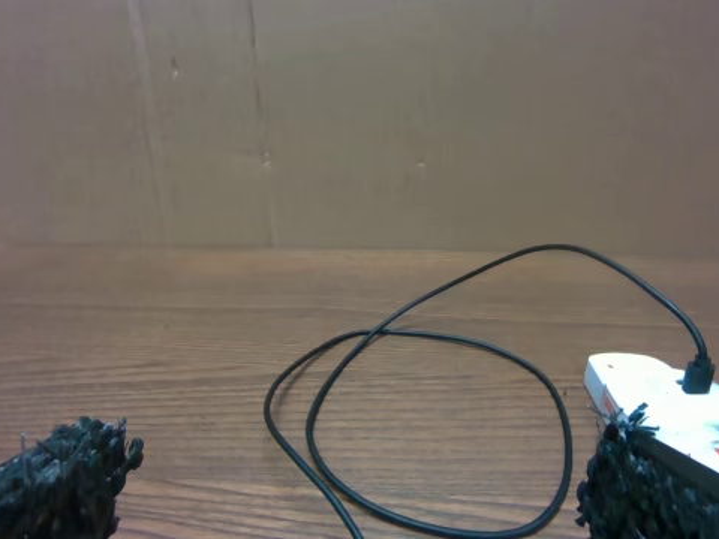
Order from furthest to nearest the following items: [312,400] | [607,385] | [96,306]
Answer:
[96,306]
[312,400]
[607,385]

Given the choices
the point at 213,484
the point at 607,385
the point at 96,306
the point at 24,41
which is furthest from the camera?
the point at 24,41

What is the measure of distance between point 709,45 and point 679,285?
0.255 meters

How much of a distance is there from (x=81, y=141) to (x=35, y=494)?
2.154ft

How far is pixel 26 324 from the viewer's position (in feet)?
1.595

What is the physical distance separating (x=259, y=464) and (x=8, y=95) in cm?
57.8

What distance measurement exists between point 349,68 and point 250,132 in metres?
0.142

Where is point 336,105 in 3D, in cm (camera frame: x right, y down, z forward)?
(-2.7, -19.3, 57.0)

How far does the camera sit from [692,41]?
1.654 ft

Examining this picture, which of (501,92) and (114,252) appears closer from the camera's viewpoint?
(501,92)

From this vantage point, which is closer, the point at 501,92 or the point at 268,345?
the point at 268,345

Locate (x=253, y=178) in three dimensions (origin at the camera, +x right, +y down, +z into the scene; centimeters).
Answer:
(-13.3, -11.5, 61.6)

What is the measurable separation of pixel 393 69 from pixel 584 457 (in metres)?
0.433

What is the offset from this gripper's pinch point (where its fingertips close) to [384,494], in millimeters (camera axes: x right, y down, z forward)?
(15, 105, 205)

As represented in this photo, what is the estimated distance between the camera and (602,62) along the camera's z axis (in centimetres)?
52.2

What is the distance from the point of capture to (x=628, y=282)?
1.772 feet

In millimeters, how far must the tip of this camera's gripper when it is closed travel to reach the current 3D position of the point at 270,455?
260

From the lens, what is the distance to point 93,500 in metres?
0.084

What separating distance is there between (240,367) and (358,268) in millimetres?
214

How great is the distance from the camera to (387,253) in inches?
24.44

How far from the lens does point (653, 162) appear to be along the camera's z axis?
560mm

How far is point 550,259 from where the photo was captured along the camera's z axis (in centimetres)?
59.6

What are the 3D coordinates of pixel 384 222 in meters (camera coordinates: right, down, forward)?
(0.032, -0.060, 0.624)

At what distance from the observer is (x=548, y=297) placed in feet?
1.684

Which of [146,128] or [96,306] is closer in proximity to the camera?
[96,306]

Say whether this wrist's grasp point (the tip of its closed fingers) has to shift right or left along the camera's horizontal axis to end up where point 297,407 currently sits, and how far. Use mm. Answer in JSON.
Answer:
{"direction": "left", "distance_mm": 48}

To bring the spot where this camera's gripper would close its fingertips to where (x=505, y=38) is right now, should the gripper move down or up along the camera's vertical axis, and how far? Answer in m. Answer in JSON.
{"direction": "up", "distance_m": 0.285}
